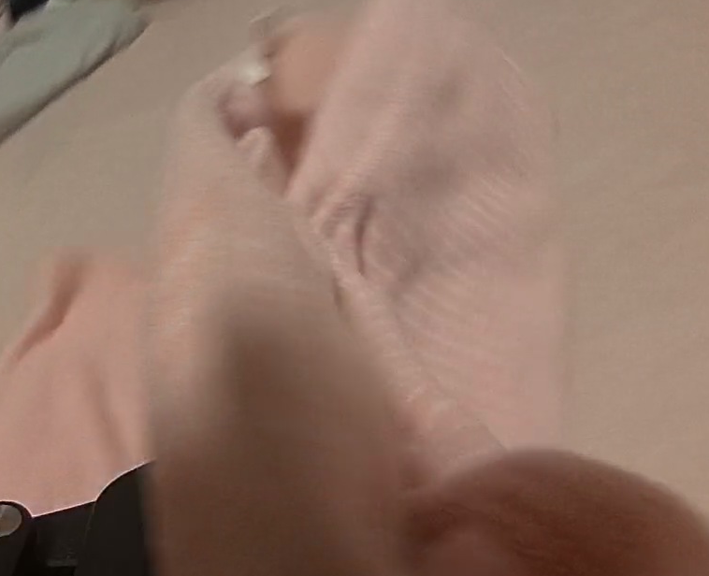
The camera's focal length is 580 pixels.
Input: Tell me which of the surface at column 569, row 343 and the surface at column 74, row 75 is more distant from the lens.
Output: surface at column 74, row 75
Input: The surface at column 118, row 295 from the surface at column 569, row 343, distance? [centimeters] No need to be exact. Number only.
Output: 20
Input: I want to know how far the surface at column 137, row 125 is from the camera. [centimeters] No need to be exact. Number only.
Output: 40
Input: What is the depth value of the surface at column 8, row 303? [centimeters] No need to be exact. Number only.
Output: 30
